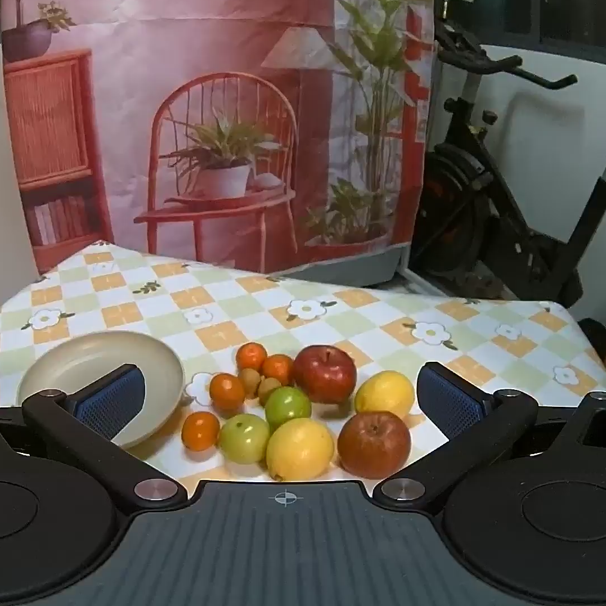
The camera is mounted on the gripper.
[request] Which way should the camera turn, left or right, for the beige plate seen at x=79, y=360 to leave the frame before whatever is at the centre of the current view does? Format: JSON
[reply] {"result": "right"}
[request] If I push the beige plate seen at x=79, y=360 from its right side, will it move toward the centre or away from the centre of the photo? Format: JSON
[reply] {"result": "away from the centre"}
